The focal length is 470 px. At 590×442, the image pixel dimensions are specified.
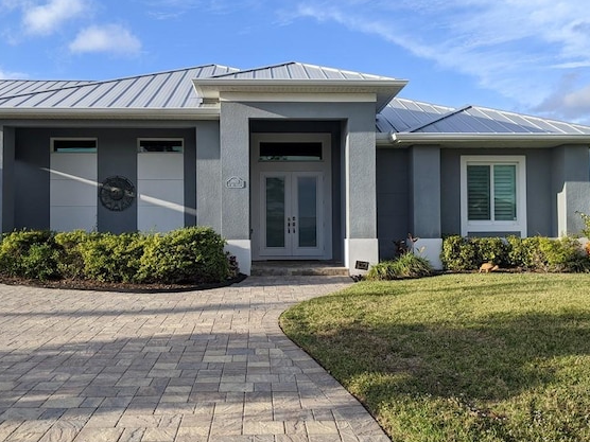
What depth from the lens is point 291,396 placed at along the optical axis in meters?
4.07

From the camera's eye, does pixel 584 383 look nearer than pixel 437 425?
No

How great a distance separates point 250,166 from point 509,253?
7.06 m

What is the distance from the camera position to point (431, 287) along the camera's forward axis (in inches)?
355

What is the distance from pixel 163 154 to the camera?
41.6 feet

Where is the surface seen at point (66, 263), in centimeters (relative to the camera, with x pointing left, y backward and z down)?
(488, -999, 90)

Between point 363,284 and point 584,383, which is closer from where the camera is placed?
point 584,383

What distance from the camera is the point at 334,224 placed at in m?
13.0

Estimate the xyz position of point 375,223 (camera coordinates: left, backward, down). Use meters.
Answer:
(-1.90, -11.27, 0.05)

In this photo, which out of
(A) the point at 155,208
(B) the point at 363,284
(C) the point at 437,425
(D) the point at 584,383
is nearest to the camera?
(C) the point at 437,425

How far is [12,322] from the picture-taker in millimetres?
6714

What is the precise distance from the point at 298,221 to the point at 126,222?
15.3ft

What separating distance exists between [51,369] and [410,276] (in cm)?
784

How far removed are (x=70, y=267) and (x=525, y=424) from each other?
9169 mm

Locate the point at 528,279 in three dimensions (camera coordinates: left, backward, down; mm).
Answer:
(-4801, -9835, 1196)

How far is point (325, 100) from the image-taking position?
36.6 ft

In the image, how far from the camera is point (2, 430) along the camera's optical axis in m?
3.42

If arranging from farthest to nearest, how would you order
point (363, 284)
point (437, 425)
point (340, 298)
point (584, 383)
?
point (363, 284) > point (340, 298) > point (584, 383) > point (437, 425)

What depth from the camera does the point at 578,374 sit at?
4.44m

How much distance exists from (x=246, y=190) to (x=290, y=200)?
2548 mm

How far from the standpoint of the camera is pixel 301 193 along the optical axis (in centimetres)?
1336

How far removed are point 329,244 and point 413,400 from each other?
9311mm

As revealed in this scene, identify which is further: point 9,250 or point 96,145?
point 96,145
